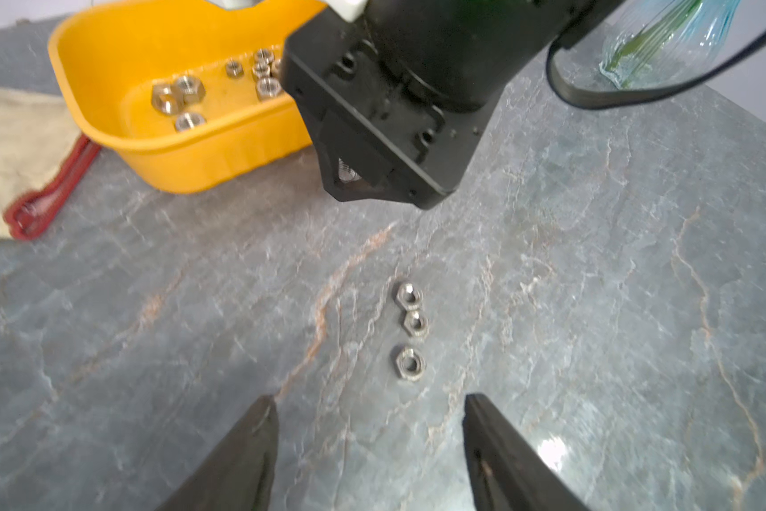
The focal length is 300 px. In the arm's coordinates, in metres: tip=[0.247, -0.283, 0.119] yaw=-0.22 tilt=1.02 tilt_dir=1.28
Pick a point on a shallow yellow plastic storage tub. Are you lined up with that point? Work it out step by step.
Shallow yellow plastic storage tub: at (130, 44)
Going straight down, the gripper lands at: (348, 421)
Offset right in the image ~ -0.202 m
Offset up in the image ~ 0.270 m
Image right, in the arm's axes = (cos(yaw), sin(yaw)) = (cos(-0.22), sin(-0.22)) = (0.976, -0.218)
Image up, in the arm's axes = (-sin(yaw), cos(yaw)) = (0.218, 0.976)
Move = offset right * image right + offset up * image up = -0.202 * (0.976, -0.218) + 0.270 * (0.218, 0.976) = (-0.138, 0.308) m
New position = tip + move = (0.247, -0.283) + (-0.138, 0.308) = (0.109, 0.025) m
Length of the move = sqrt((-0.138)**2 + 0.308**2) = 0.338 m
Lined up (within 0.02 m)? 0.338 >= 0.02, so no
